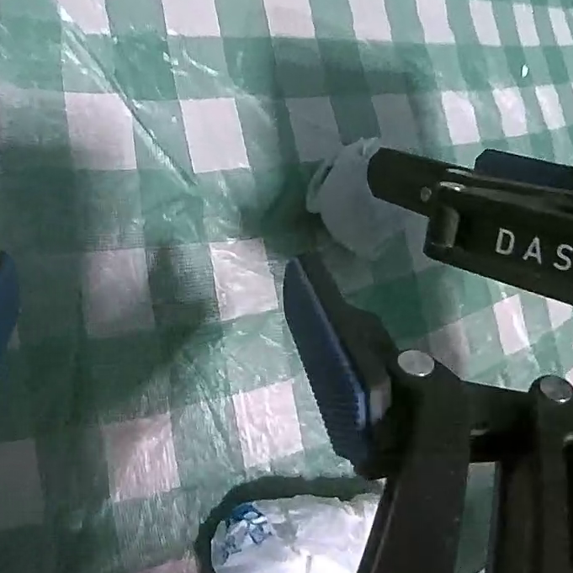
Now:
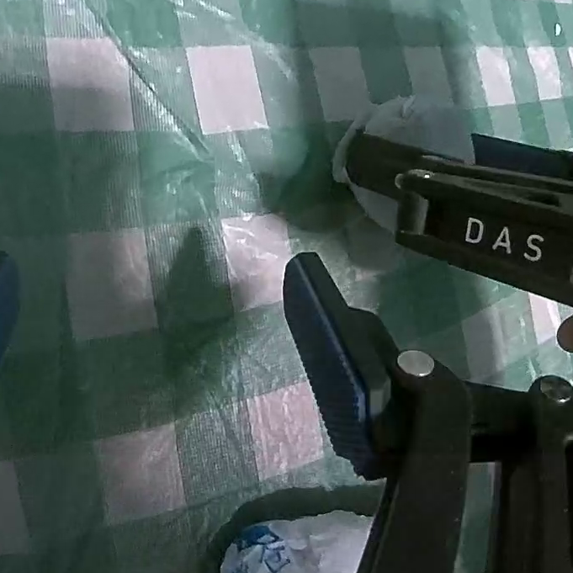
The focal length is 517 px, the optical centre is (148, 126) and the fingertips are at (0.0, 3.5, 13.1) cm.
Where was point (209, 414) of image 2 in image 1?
[200, 406]
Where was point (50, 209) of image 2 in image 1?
[68, 232]
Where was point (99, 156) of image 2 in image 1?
[108, 189]
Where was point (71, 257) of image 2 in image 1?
[86, 271]
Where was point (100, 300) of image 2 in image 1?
[109, 306]
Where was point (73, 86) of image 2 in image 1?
[86, 132]
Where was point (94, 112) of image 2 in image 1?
[104, 154]
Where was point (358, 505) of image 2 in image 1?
[334, 492]
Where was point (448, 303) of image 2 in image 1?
[414, 317]
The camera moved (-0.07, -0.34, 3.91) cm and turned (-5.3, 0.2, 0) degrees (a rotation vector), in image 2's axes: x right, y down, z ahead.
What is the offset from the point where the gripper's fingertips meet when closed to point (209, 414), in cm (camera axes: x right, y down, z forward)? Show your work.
Match in image 1: (200, 406)
Lens distortion: large, but it mostly cancels out here
Corrected for the turn = (200, 406) rotated by (5.3, -0.2, 0) degrees = (196, 347)
Shift in y = 347 - 414 = -67 px
Pixels from centre = 347 - 126 = 221 px
Depth = (focal length * move down - pixels from centre * move ahead) / shift = (517 * (-0.34) - 221 * 3.91) / (-67) = (-175.78 - 864.11) / (-67) = -1039.89 / (-67) = 15.5 cm
Right of the camera ~ 2.0 cm
Down from the camera ~ 9.8 cm
From the fingertips = (right, down, depth) - fingertips = (2.0, 9.8, 15.5) - (0.0, 3.5, 13.1) = (2.0, 6.3, 2.4) cm
Between the fingers? no
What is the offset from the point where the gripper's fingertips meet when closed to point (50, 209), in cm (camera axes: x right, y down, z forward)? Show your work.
Match in image 1: (68, 232)
Lens distortion: small
Corrected for the turn = (68, 232) rotated by (5.3, -0.2, 0) degrees = (67, 183)
Shift in y = 183 - 209 = -26 px
Pixels from centre = 183 - 126 = 57 px
Depth = (focal length * move down - pixels from centre * move ahead) / shift = (517 * (-0.34) - 57 * 3.91) / (-26) = (-175.78 - 222.87) / (-26) = -398.65 / (-26) = 15.3 cm
Right of the camera = (x - centre x) * depth / focal length = (50 - 148) * 15.3 / 517 = -2.9 cm
Down from the camera = (y - centre y) * depth / focal length = (209 - 126) * 15.3 / 517 = 2.5 cm
From the fingertips = (right, down, depth) - fingertips = (-2.9, 2.5, 15.3) - (0.0, 3.5, 13.1) = (-2.9, -1.0, 2.2) cm
Between the fingers? no
